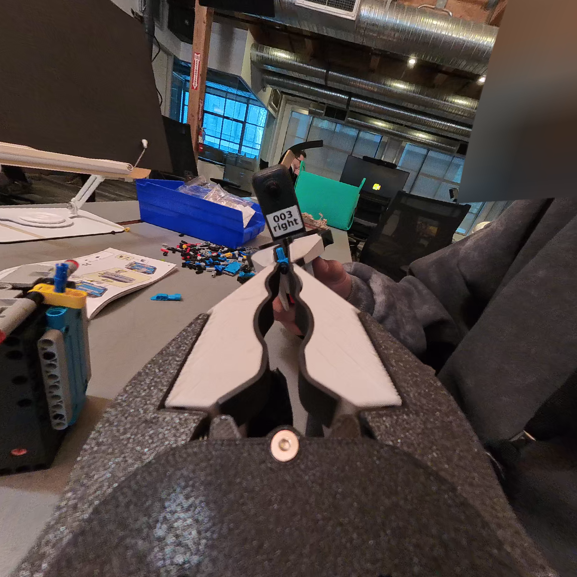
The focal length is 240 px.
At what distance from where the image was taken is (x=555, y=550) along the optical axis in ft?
0.498

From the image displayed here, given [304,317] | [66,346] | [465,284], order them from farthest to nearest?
[465,284] → [66,346] → [304,317]

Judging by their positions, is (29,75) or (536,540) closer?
(536,540)

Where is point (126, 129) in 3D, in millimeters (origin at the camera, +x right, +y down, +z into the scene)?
(-321, -315, 482)

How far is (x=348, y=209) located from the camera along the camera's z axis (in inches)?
58.02

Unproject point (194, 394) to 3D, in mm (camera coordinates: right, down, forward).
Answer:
(-25, 29, 66)

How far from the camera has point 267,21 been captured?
4087 millimetres

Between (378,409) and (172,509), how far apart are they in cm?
4.9

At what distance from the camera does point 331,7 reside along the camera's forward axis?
2.634 m

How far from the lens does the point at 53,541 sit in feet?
0.138

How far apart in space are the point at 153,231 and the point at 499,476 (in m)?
0.689

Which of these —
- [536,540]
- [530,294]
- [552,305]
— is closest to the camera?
[536,540]

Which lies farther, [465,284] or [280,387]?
[465,284]

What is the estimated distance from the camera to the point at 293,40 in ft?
14.580

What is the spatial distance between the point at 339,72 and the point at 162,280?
19.160ft

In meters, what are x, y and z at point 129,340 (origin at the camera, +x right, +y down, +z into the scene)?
(-0.172, 0.056, 0.262)

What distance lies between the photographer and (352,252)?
345.0 centimetres

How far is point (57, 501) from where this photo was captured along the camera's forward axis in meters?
0.140

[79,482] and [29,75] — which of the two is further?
[29,75]

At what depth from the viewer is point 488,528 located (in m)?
0.041

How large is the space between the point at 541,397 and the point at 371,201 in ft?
12.319

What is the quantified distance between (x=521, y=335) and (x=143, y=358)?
36.8 cm

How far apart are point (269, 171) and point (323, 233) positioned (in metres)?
0.107
